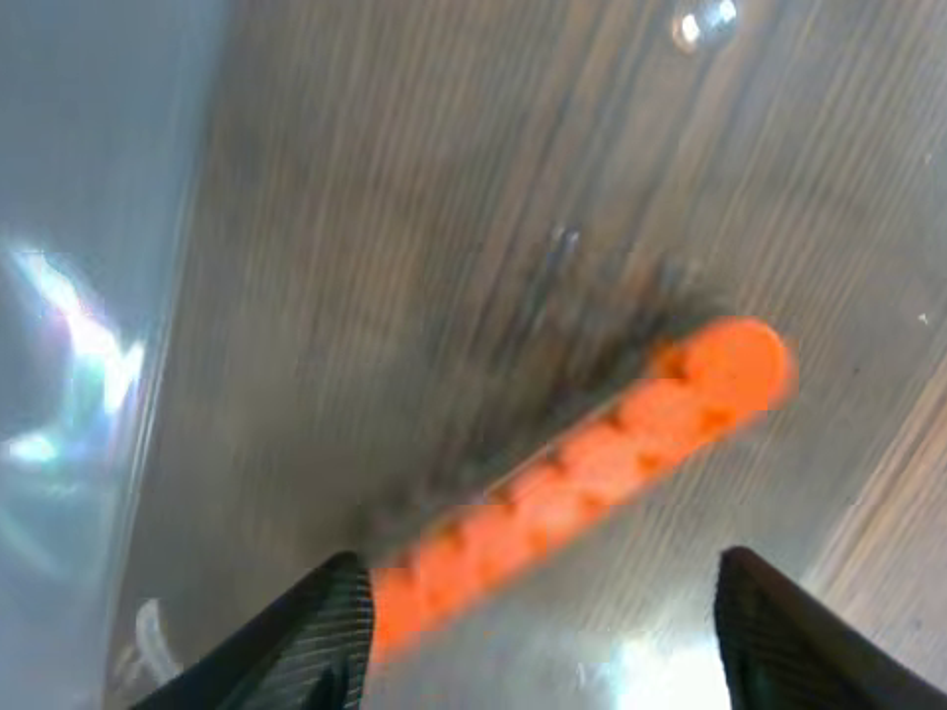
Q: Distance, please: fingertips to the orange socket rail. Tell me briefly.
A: That's about 5.2 cm.
